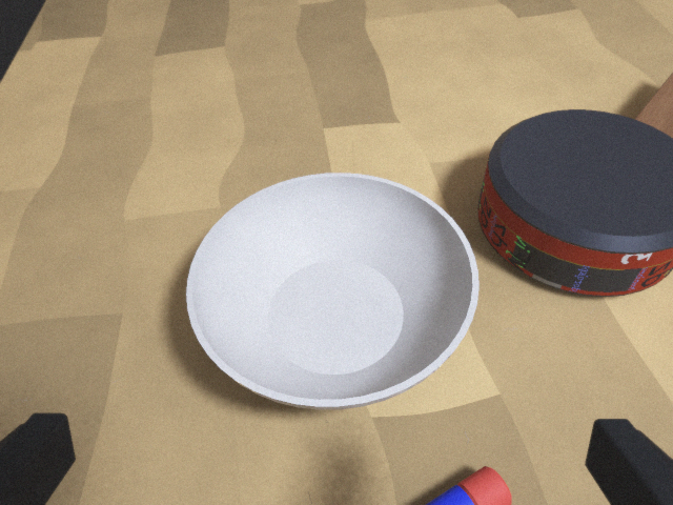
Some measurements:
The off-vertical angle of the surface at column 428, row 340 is 44 deg.
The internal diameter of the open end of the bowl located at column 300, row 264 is 0.098 metres.
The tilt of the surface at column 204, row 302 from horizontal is 64 deg.
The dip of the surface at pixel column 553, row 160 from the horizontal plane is 0 deg.
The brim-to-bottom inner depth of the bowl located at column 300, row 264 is 0.028 metres.
